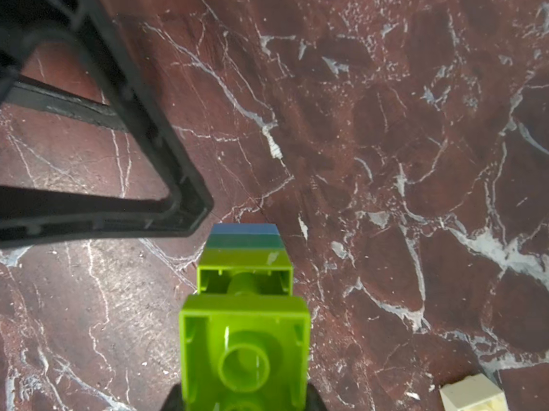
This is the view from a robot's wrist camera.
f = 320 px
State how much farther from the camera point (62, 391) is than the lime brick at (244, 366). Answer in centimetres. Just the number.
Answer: 12.5
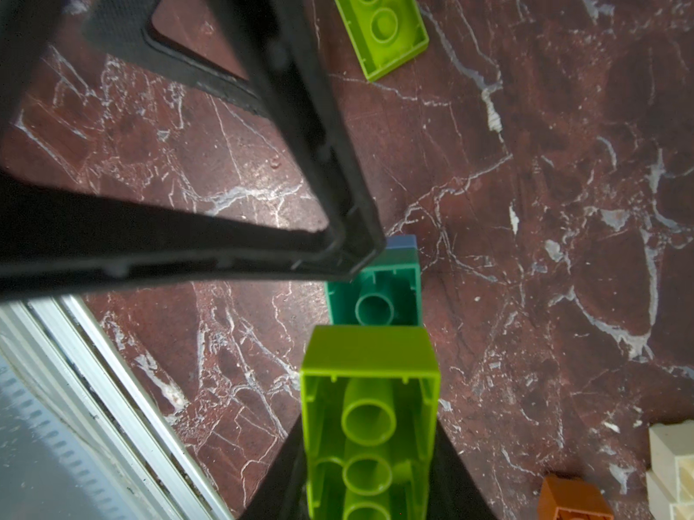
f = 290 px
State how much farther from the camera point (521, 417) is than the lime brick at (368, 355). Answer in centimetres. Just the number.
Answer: 11.7
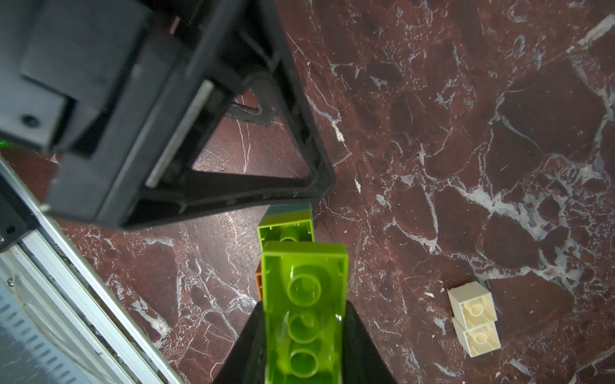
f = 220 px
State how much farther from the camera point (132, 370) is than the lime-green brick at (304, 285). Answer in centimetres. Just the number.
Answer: 18.0
